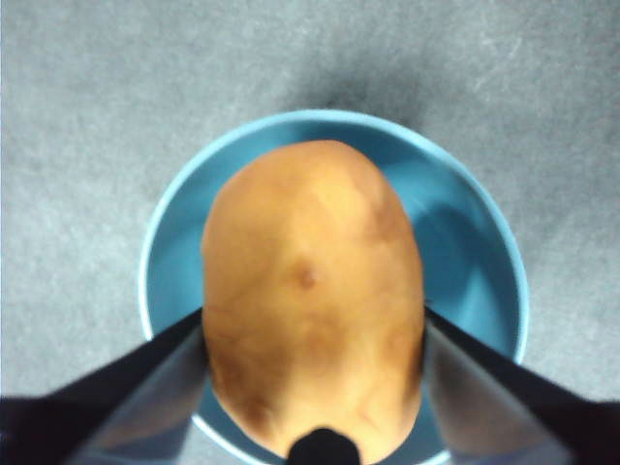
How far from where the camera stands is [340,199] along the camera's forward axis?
3.80 inches

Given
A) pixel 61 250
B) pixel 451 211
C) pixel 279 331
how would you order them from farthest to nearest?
pixel 61 250
pixel 451 211
pixel 279 331

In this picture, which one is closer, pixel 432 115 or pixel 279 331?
pixel 279 331

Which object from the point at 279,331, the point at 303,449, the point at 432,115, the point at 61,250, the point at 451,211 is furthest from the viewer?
the point at 61,250

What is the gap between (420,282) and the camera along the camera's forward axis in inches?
4.42

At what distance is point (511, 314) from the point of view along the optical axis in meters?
0.131

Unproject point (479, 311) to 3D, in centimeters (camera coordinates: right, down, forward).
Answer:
(5.5, 2.7, 14.9)

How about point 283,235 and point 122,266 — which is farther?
point 122,266

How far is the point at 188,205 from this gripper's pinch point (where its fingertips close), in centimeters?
5.8

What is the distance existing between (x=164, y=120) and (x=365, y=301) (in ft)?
0.465

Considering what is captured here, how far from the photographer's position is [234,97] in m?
0.186

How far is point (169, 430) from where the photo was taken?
0.325ft

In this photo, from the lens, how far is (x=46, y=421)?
0.059m

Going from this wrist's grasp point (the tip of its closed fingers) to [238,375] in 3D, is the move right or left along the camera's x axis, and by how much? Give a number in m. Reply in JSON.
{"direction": "left", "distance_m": 0.018}

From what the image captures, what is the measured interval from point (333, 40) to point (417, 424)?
0.483 feet

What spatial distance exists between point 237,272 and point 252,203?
0.016 meters

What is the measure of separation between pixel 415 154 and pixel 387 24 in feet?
0.230

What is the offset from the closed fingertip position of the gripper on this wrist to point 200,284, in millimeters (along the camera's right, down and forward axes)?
(-45, -6, 33)

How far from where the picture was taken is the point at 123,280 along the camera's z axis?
0.215m

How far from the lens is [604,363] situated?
0.179 meters

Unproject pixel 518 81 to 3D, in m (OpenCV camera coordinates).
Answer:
(0.075, -0.056, 0.165)

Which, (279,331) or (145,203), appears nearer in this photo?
(279,331)

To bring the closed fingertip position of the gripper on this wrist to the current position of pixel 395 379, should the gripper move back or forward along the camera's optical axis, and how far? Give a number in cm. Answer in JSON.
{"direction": "back", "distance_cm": 3.3}

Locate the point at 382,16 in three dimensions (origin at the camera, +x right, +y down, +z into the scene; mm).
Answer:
(25, -83, 169)

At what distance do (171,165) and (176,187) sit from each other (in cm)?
6.4

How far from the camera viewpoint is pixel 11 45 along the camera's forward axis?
0.659ft

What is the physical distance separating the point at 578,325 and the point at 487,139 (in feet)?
0.278
